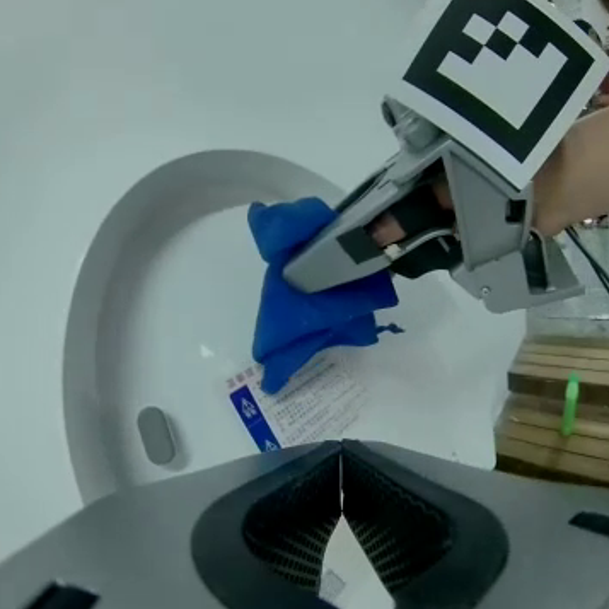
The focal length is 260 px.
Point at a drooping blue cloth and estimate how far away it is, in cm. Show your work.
Pixel: (299, 324)
Edge pixels: (261, 298), (391, 285)
Span in pixels = sqrt((391 - 261)^2 + (298 - 285)^2) = 131 px
Physical span ≈ 9.0 cm
Depth = focal length * physical span / span in pixels = 260 * 9.0 / 131 = 17.9 cm
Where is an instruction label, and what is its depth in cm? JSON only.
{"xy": [321, 401], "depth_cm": 24.7}
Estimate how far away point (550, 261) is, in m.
0.139
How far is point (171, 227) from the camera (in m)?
0.195
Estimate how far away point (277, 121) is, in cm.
31.5
